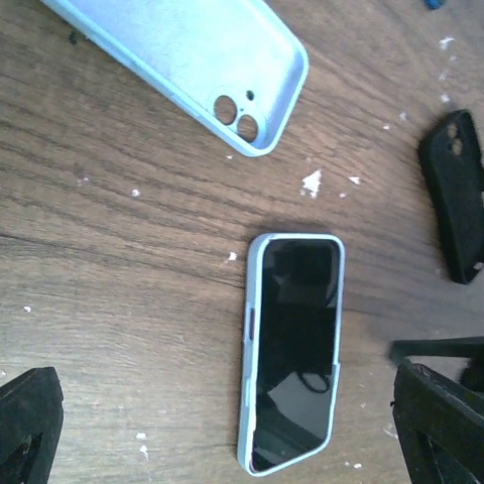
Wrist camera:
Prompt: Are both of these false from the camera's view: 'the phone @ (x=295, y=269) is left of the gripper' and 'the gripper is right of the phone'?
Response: yes

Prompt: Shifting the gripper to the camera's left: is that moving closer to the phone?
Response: no

